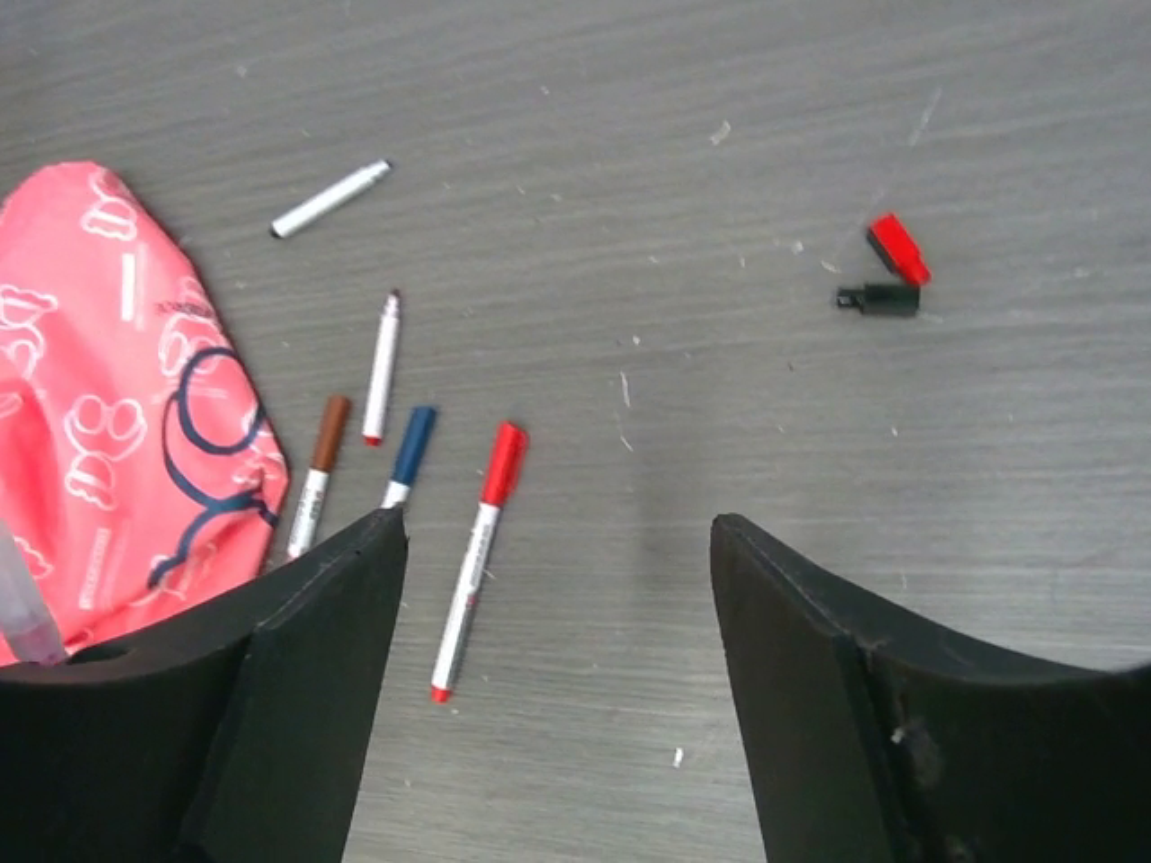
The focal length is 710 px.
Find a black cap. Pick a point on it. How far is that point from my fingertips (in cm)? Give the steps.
Where the fingertips would meet: at (555, 524), depth ≈ 14.9 cm
Black cap: at (878, 299), depth ≈ 30.7 cm
Ahead = object depth − fingertip depth = 30.7 − 14.9 = 15.8 cm
Right of the fingertips ≈ 13.8 cm
Down from the fingertips ≈ -7.9 cm
Total distance = √(ahead² + right² + down²) = √(15.8² + 13.8² + (-7.9)²) = 22.4 cm
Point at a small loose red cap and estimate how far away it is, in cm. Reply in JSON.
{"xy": [896, 249], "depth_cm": 30.6}
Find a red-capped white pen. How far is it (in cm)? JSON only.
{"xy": [477, 549], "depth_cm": 34.8}
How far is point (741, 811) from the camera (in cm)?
30.4
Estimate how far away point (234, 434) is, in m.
0.393
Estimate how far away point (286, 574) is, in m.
0.104
